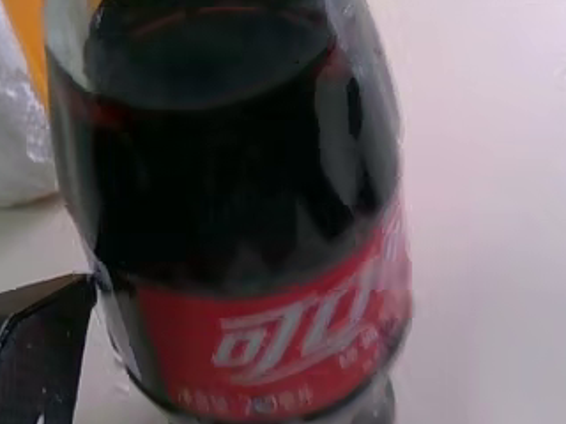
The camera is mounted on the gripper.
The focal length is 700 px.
the point at (283,186) camera range: 0.078 m
the point at (496,2) range from camera: 0.262 m
distance camera to the point at (306,333): 0.092 m
depth at the point at (299,350): 0.093 m
measured distance the point at (496,2) to the point at (299,350): 0.207 m
